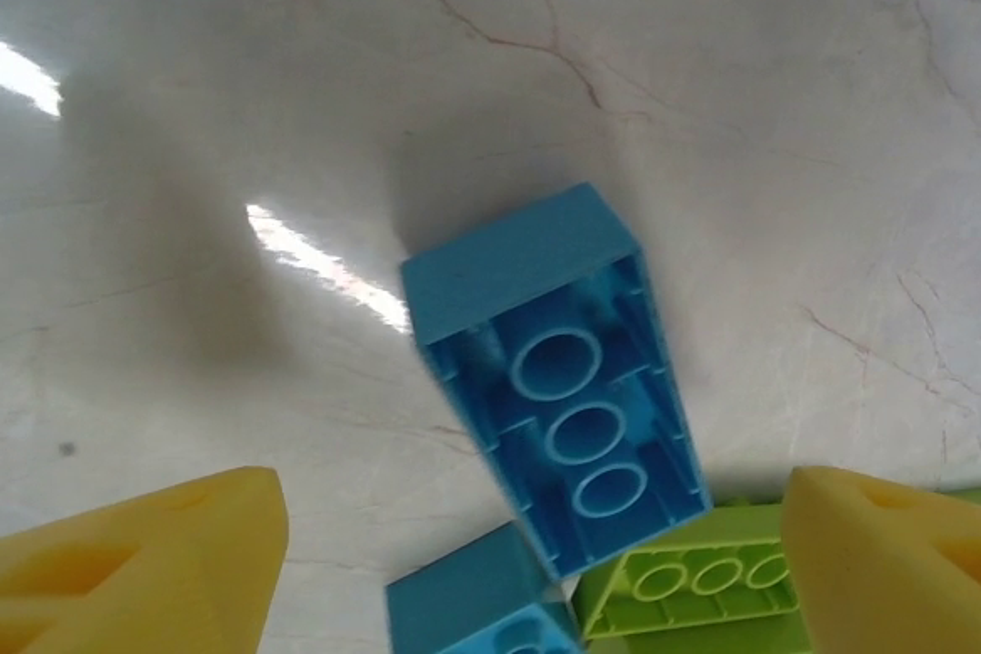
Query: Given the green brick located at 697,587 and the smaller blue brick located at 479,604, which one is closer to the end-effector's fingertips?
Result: the smaller blue brick
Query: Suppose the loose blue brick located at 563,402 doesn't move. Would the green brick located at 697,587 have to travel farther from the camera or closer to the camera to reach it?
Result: closer
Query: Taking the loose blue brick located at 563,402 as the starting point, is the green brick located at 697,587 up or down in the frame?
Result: down
